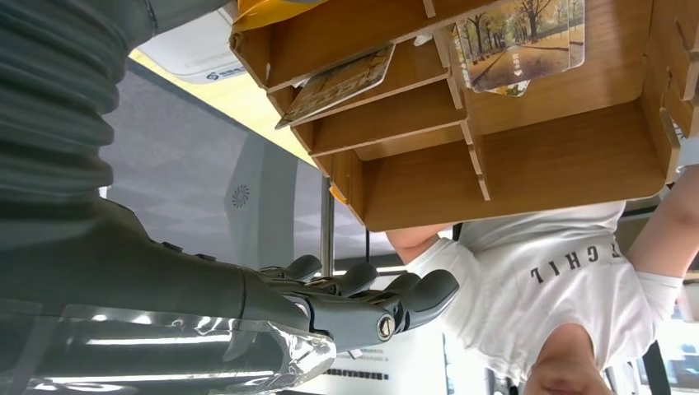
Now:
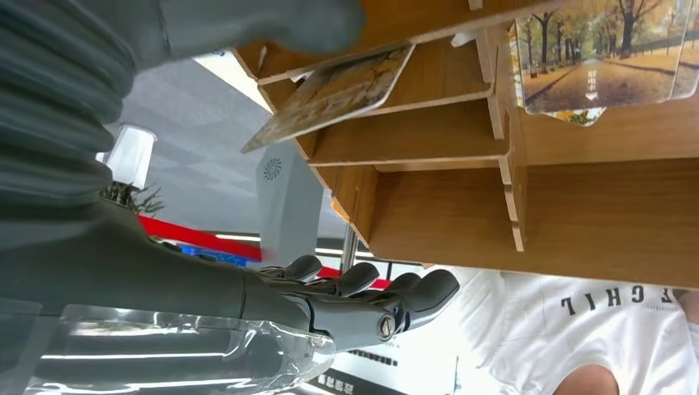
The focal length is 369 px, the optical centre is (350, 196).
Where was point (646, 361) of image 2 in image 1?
[609, 311]
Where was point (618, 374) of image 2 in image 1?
[588, 327]
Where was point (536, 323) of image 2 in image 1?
[512, 296]
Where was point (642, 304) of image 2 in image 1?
[598, 262]
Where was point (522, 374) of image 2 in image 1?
[508, 344]
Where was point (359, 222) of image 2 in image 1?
[354, 203]
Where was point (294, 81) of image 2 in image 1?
[295, 87]
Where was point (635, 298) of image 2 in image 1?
[591, 258]
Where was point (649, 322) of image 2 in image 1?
[606, 277]
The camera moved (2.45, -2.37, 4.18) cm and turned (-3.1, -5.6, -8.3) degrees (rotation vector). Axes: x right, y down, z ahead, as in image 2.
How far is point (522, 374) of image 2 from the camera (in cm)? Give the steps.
In image 1: (508, 344)
Lens distortion: small
Without the rotation = (508, 344) rotated by (3.1, 5.6, 8.3) degrees = (526, 352)
Shift in y = 352 - 374 = -22 px
Pixels from centre = 352 - 196 = 156 px
Depth = (focal length · move down - pixels from centre · move ahead) / shift = (369 · (-2.37) - 156 · 4.18) / (-22) = (-874.53 - 652.08) / (-22) = -1526.61 / (-22) = 69.4 cm
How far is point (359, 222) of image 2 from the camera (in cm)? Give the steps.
In image 1: (354, 203)
Lens distortion: small
Without the rotation = (354, 203) rotated by (3.1, 5.6, 8.3) degrees = (391, 186)
Shift in y = 186 - 222 = -36 px
Pixels from centre = 186 - 196 = -10 px
Depth = (focal length · move down - pixels from centre · move ahead) / shift = (369 · (-2.37) - (-10) · 4.18) / (-36) = (-874.53 - (-41.8)) / (-36) = -832.73 / (-36) = 23.1 cm
